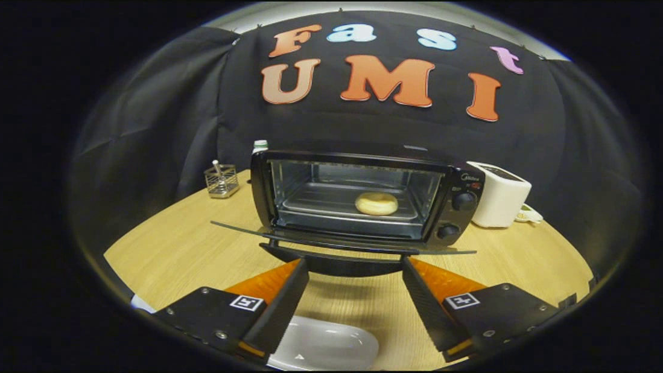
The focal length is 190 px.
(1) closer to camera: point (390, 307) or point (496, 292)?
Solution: point (496, 292)
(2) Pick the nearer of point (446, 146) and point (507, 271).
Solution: point (507, 271)
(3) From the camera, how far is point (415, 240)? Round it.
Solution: ~31 cm
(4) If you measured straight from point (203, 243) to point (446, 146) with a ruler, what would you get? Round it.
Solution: ~88 cm
